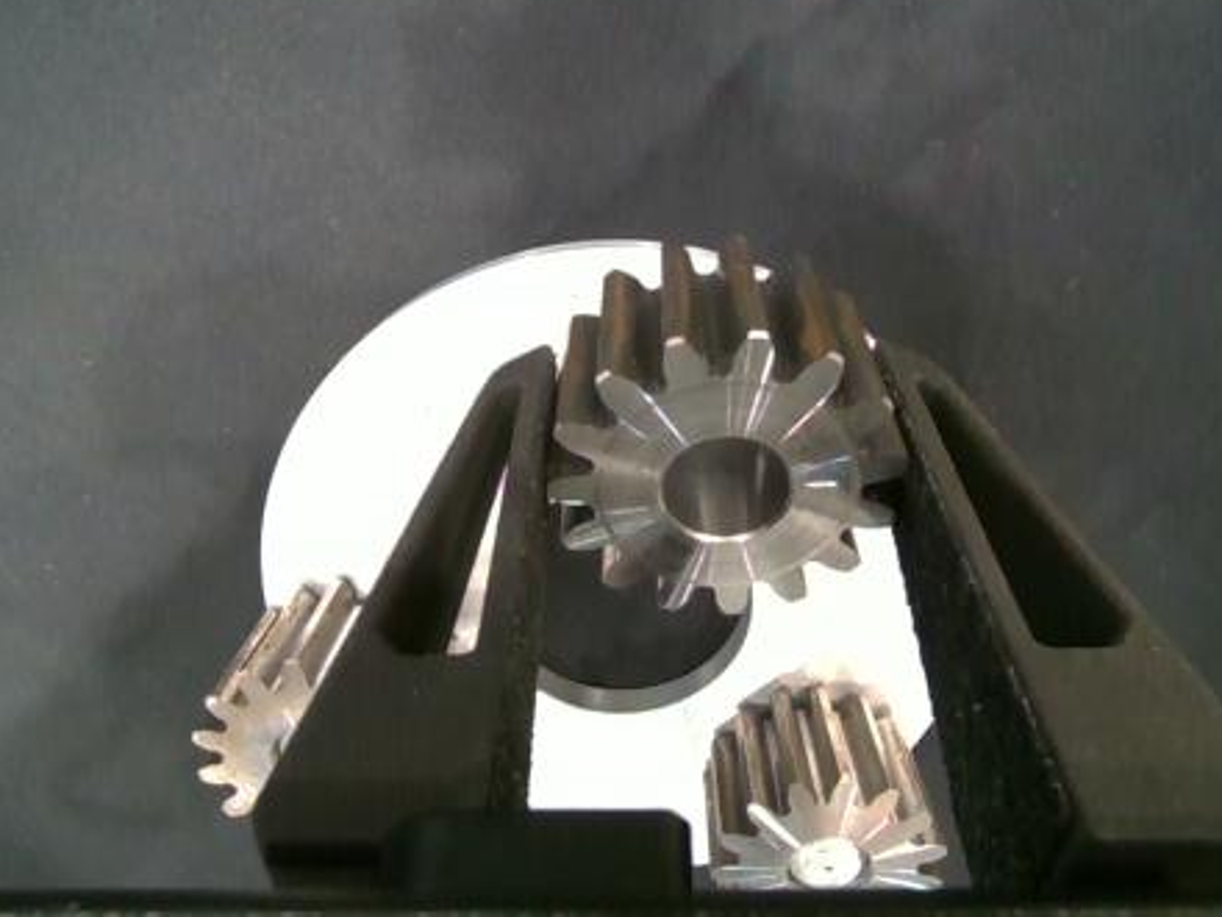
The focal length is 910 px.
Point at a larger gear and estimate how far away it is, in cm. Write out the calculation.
Position in the image: (729, 426)
Opposite edges: (560, 411), (901, 441)
Size in the image = sqrt((901 - 560)**2 + (441 - 411)**2) = 342 px
Real size ~ 3.8 cm
Depth = focal length * real size / size in the image = 910 * 3.8 / 342 = 10.1 cm
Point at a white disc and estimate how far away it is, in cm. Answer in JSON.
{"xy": [617, 762], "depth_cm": 18.5}
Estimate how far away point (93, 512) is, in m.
0.175
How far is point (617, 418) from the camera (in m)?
0.102
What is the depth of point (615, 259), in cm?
14.9
